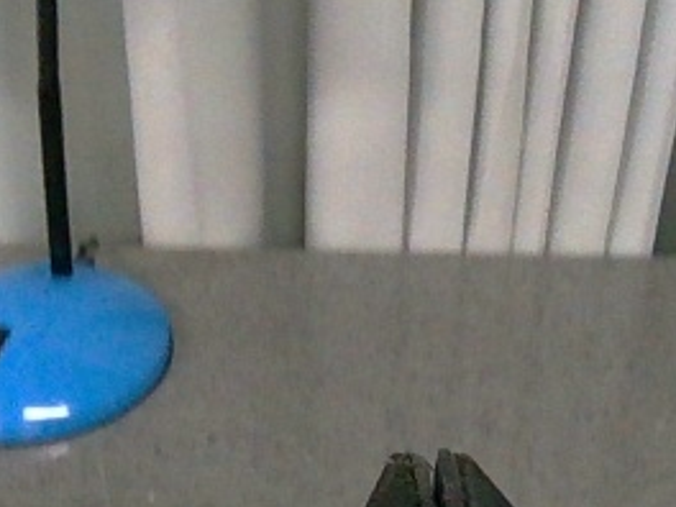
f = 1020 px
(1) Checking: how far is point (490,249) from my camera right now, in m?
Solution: 0.637
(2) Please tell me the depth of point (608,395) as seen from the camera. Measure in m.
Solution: 0.516
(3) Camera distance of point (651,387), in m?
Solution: 0.523
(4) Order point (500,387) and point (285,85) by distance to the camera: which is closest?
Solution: point (500,387)
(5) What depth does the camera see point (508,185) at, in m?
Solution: 0.611
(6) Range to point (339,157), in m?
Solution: 0.605
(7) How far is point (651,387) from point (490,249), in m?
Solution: 0.150
